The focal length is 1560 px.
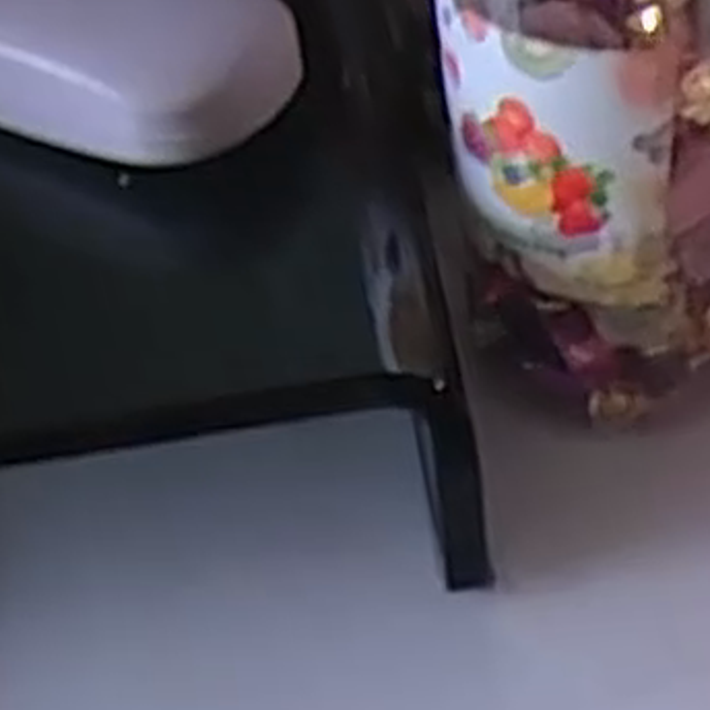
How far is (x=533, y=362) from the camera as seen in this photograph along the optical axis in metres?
0.462

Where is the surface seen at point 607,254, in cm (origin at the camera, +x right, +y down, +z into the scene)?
(6.7, -2.7, 41.4)

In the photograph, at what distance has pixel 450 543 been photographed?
1.363 feet

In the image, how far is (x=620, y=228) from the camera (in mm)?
407

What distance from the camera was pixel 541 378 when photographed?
0.466 m

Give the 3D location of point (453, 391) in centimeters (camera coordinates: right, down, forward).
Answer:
(2.4, 0.9, 37.8)

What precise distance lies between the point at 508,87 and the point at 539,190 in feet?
0.102

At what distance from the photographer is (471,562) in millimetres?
421

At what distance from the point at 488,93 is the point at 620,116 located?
0.118 ft

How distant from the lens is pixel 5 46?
424mm

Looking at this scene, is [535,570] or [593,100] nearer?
[593,100]

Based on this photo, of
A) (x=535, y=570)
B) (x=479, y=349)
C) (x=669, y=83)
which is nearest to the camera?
(x=669, y=83)

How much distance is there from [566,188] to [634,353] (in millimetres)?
67

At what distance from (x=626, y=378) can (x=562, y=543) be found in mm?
52

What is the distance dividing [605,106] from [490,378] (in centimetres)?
12.2

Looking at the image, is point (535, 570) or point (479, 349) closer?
point (535, 570)

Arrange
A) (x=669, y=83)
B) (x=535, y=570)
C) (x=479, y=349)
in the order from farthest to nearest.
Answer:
(x=479, y=349) → (x=535, y=570) → (x=669, y=83)

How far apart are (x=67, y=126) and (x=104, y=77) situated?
0.069 feet

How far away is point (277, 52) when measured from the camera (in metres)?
0.423

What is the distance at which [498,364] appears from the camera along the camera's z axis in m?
0.478

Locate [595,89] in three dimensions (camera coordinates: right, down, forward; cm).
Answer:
(5.8, -6.4, 37.9)

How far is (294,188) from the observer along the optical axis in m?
0.438
